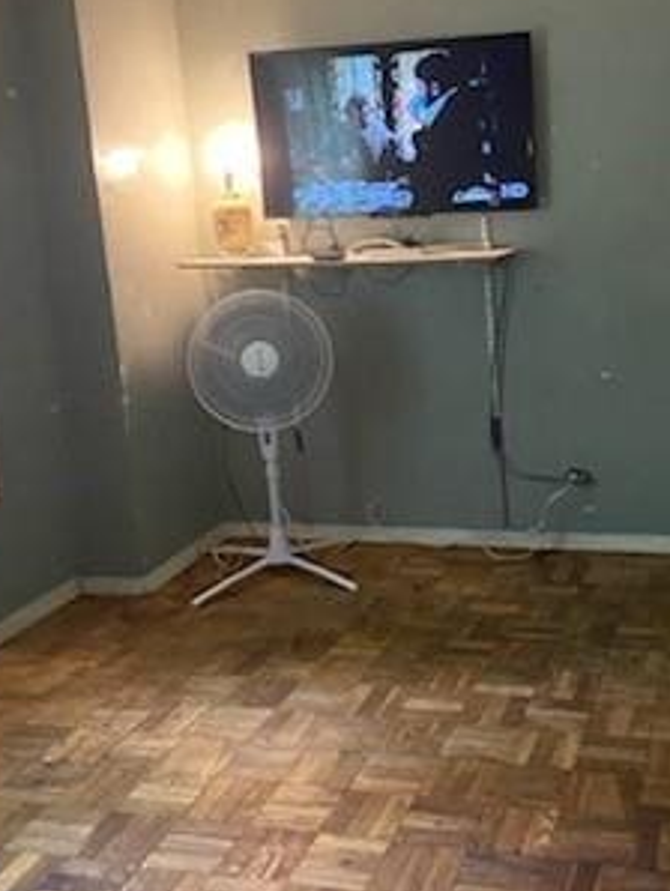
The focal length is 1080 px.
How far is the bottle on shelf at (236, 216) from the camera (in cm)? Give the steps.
Endpoints: (231, 170), (230, 254)
Physical span ≈ 30.1 cm
Apparent span = √((231 − 230)² + (254 − 170)²) = 84 px
Depth = focal length × physical span ÷ apparent span = 1080 × 30.1 ÷ 84 = 387.0 cm
